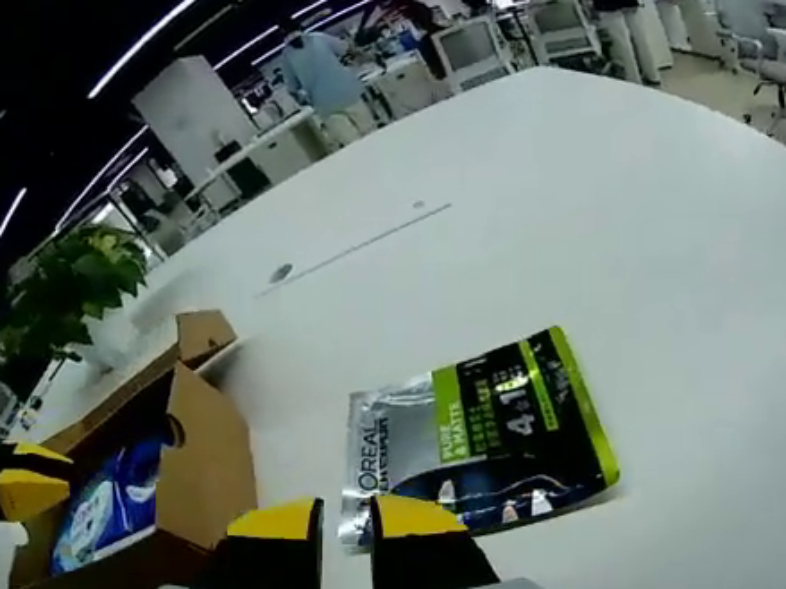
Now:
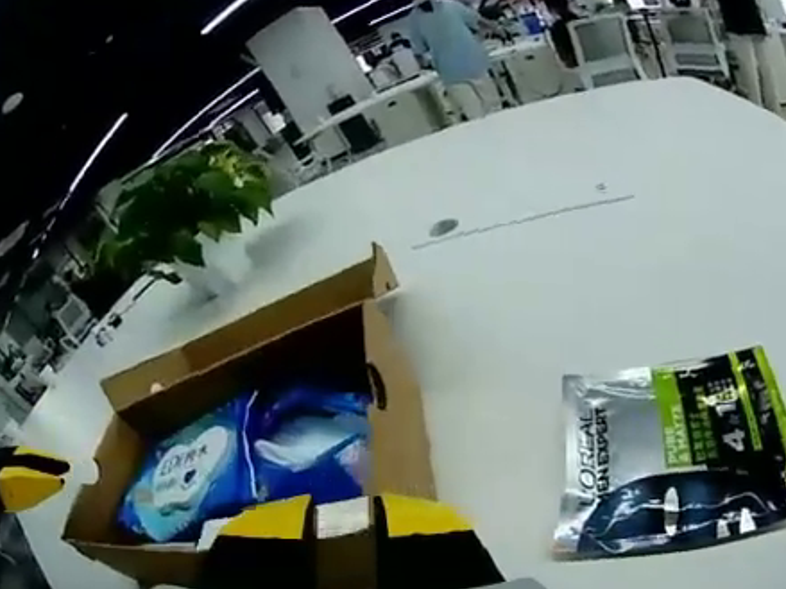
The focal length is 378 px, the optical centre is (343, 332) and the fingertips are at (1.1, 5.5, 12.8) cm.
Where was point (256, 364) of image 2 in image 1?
[118, 426]
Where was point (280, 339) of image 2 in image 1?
[125, 404]
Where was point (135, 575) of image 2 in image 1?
out of view
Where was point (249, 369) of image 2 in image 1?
[114, 431]
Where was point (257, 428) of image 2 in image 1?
[125, 477]
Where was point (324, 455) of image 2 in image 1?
[153, 492]
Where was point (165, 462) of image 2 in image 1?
[76, 518]
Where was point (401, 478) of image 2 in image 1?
[199, 504]
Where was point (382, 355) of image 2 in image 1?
[183, 405]
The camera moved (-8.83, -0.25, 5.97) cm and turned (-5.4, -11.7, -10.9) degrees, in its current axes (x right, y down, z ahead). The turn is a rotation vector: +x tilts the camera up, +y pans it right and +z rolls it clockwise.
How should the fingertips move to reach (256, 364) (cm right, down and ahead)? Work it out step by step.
Match in image 1: (118, 426)
Lens distortion: too large to triangulate
Depth by eye ≈ 28.1 cm
Right of the camera = (x - centre x) × depth / focal length = (256 - 343) × 28.1 / 378 = -6.5 cm
Down from the camera = (y - centre y) × depth / focal length = (364 - 332) × 28.1 / 378 = 2.4 cm
From the fingertips = (right, down, depth) - fingertips = (-6.5, 2.4, 28.1) - (1.1, 5.5, 12.8) = (-7.6, -3.1, 15.3) cm
Between the fingers? no
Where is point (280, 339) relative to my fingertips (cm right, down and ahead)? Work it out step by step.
Match in image 1: (125, 404)
Lens distortion: too large to triangulate
Depth by eye ≈ 26.7 cm
Right of the camera = (x - centre x) × depth / focal length = (280 - 343) × 26.7 / 378 = -4.5 cm
Down from the camera = (y - centre y) × depth / focal length = (339 - 332) × 26.7 / 378 = 0.5 cm
From the fingertips = (right, down, depth) - fingertips = (-4.5, 0.5, 26.7) - (1.1, 5.5, 12.8) = (-5.6, -5.0, 13.9) cm
Between the fingers? no
